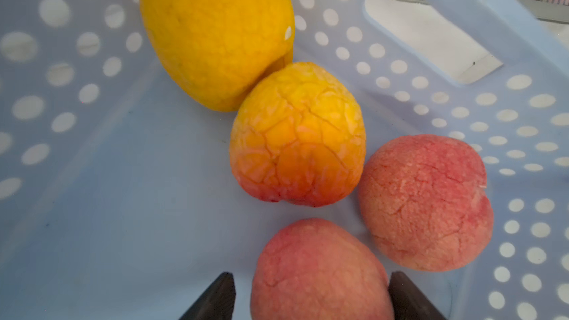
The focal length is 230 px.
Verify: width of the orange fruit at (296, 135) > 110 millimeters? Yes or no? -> No.
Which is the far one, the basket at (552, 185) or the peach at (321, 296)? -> The basket.
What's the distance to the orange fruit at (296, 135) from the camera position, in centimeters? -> 8 centimeters.
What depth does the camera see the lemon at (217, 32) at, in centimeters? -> 8 centimeters.
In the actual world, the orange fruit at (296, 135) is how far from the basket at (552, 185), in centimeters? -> 16 centimeters.
